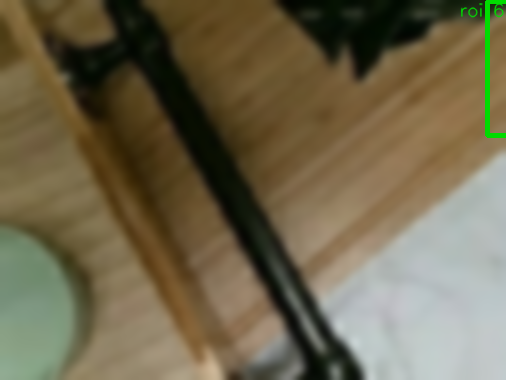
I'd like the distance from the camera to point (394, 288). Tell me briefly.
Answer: Point (394, 288) is at a depth of 43.9cm.
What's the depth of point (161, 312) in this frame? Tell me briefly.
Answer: The camera sees point (161, 312) at a depth of 40.8cm.
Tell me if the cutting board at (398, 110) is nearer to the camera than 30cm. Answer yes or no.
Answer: no
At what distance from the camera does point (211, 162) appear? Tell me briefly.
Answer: The photo places point (211, 162) at a depth of 35.8cm.
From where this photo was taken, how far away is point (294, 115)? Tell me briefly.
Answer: Point (294, 115) appears at a camera distance of 43.6cm.
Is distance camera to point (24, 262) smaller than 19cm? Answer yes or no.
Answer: no
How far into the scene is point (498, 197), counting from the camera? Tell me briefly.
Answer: The camera's distance to point (498, 197) comes out to 44.1cm.
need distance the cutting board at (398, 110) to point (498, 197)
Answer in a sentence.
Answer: Taking depth into account, the cutting board at (398, 110) and point (498, 197) are 9.3cm apart.
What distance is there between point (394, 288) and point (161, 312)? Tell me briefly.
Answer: The Euclidean distance from point (394, 288) to point (161, 312) measures 16.2cm.
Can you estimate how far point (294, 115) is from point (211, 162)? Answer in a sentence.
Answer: The actual distance between point (211, 162) and point (294, 115) is close to 10.1cm.
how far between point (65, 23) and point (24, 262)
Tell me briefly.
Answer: The real-world distance between point (65, 23) and point (24, 262) is approximately 17.2cm.
